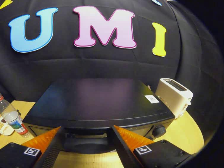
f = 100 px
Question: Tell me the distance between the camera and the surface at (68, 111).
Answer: 16 cm.

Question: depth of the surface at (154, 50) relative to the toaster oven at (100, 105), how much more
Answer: 42 cm.

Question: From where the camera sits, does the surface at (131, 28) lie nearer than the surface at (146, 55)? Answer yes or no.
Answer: Yes.

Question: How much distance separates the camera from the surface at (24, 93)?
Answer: 43 cm.

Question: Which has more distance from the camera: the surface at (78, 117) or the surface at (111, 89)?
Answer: The surface at (111, 89).

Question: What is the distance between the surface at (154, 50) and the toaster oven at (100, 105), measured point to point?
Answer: 64 cm.

